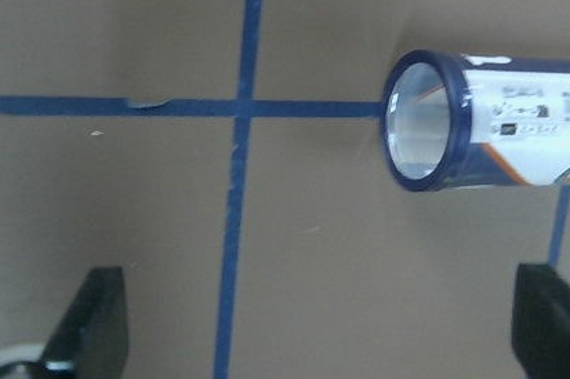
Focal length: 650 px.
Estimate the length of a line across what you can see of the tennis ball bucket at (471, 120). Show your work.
True size ~ 6.8 cm
Opposite edges: (541, 59), (541, 183)
Apparent size = 183 - 59 = 124 px
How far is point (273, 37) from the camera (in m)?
0.356
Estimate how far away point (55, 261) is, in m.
0.343
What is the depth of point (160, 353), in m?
0.374
